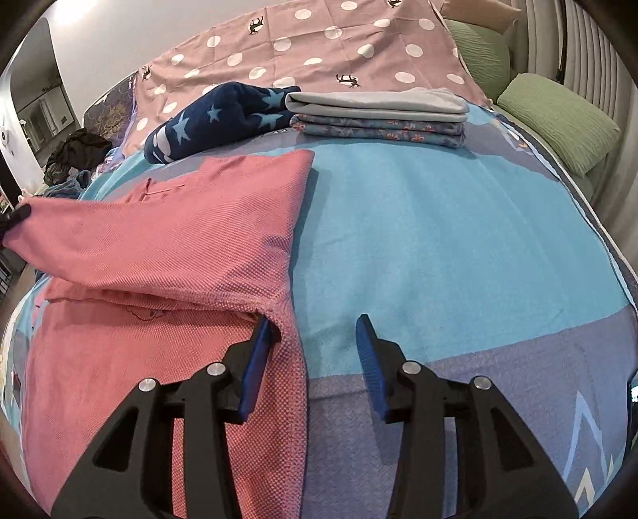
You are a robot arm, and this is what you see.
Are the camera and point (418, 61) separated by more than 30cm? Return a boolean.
True
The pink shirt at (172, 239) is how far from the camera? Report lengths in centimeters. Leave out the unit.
16.3
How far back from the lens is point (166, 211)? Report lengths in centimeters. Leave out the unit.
20.6
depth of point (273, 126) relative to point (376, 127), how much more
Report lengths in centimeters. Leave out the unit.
9.5
